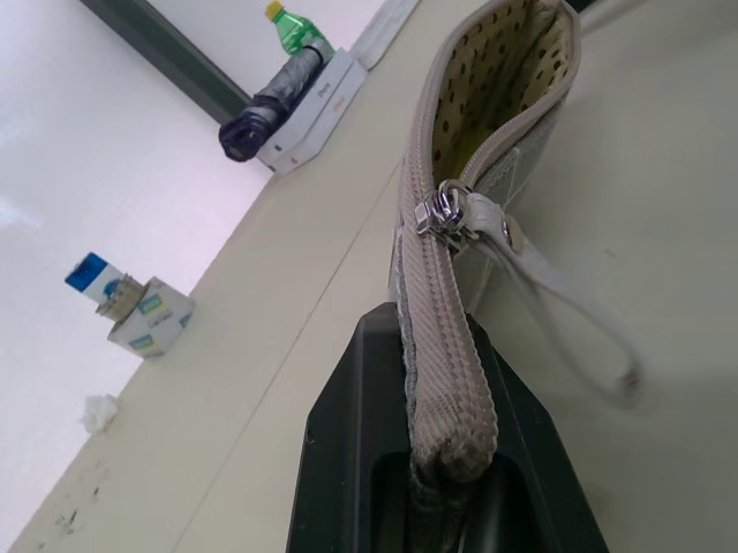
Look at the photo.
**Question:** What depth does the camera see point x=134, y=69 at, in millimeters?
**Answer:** The camera is 875 mm from point x=134, y=69.

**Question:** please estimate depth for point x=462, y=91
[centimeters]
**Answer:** It's 14.3 cm away.

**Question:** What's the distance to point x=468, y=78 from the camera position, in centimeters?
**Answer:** Around 14.4 cm.

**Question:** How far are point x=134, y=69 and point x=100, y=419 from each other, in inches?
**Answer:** Best guess: 26.9 in.

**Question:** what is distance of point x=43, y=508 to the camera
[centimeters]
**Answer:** I'd say 52.5 cm.

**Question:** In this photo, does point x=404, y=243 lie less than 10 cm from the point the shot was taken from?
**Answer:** Yes

